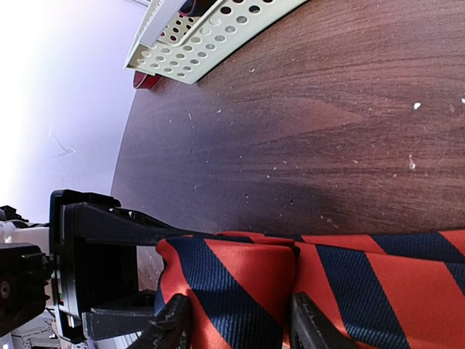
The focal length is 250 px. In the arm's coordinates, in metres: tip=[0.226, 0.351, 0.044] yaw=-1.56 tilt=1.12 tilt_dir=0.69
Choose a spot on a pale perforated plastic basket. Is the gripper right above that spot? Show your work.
Pale perforated plastic basket: at (191, 45)
Where the gripper would land: (239, 305)
Error right in the picture ≈ -0.054 m
Error up in the picture ≈ 0.197 m
Picture right, in the arm's axes = (cos(yaw), sin(yaw)) = (cos(-1.56), sin(-1.56)) = (0.011, -1.000)
Picture up, in the arm's axes = (-sin(yaw), cos(yaw)) = (1.000, 0.011)
Move = error right × picture right + error up × picture up = -0.054 × (0.011, -1.000) + 0.197 × (1.000, 0.011) = (0.196, 0.056) m
Goal = tip + move = (0.226, 0.351) + (0.196, 0.056) = (0.422, 0.407) m
Length of the move = √(0.196² + 0.056²) = 0.204 m
Lined up (within 0.02 m)? 0.204 ≥ 0.02, so no
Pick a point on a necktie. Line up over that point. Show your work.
Necktie: at (389, 290)
Where the gripper would land: (239, 305)
Error right in the picture ≈ 0.053 m
Error up in the picture ≈ 0.003 m
Picture right, in the arm's axes = (cos(yaw), sin(yaw)) = (cos(-1.56), sin(-1.56)) = (0.011, -1.000)
Picture up, in the arm's axes = (-sin(yaw), cos(yaw)) = (1.000, 0.011)
Move = error right × picture right + error up × picture up = 0.053 × (0.011, -1.000) + 0.003 × (1.000, 0.011) = (0.004, -0.053) m
Goal = tip + move = (0.226, 0.351) + (0.004, -0.053) = (0.230, 0.298) m
Length of the move = √(0.004² + (-0.053)²) = 0.053 m
Lined up to begin with (within 0.02 m)? 0.053 ≥ 0.02, so no
